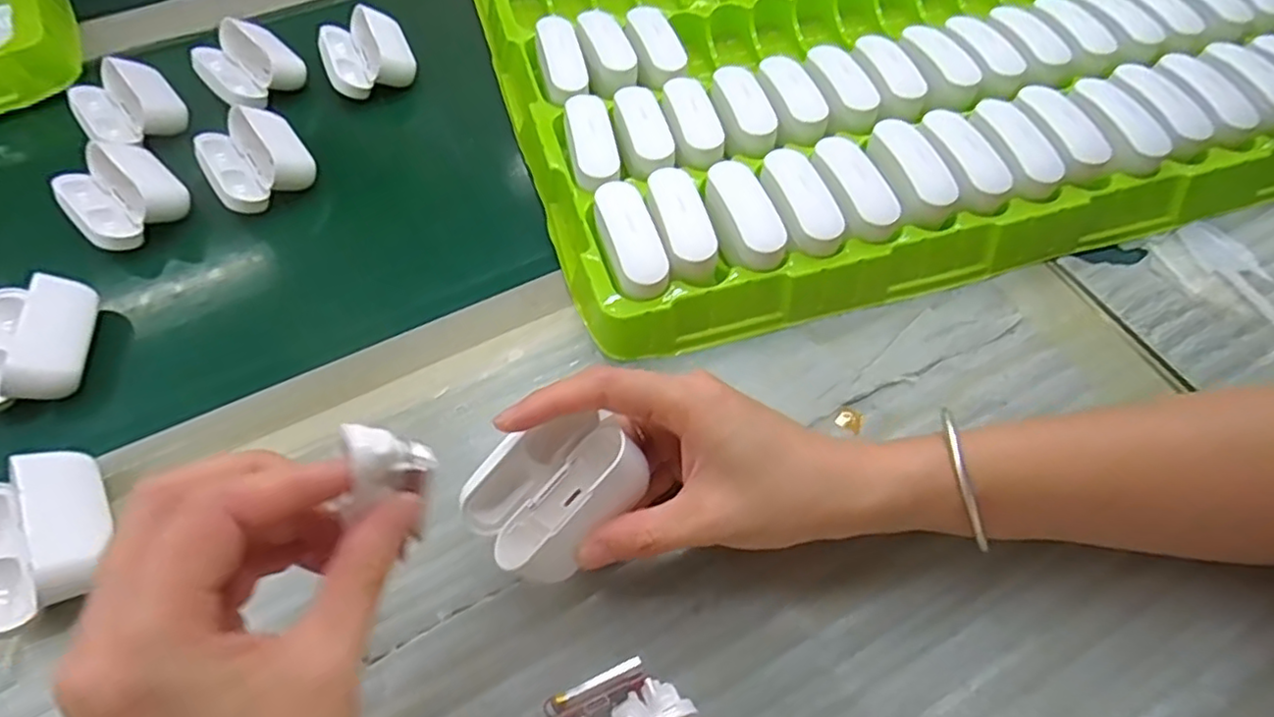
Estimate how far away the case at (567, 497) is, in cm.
25.3
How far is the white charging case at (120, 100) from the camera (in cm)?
39.6
